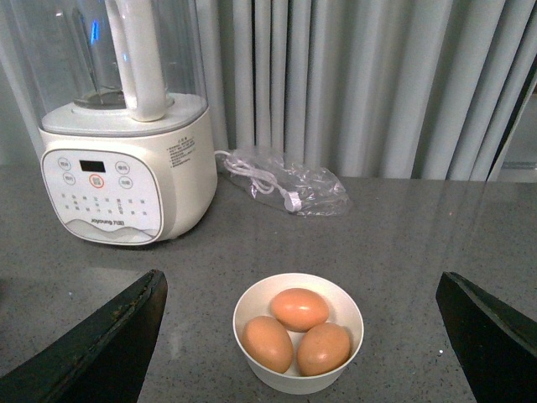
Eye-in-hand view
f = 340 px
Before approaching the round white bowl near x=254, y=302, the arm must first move 2 cm to the left and 18 cm down.
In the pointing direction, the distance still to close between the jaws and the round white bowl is 17 cm.
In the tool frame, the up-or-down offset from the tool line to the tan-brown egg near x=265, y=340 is 18 cm down.
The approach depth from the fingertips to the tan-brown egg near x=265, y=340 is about 12 cm.
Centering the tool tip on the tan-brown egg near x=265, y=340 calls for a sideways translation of 1 cm to the left.
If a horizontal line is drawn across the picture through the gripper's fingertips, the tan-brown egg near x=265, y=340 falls below it.
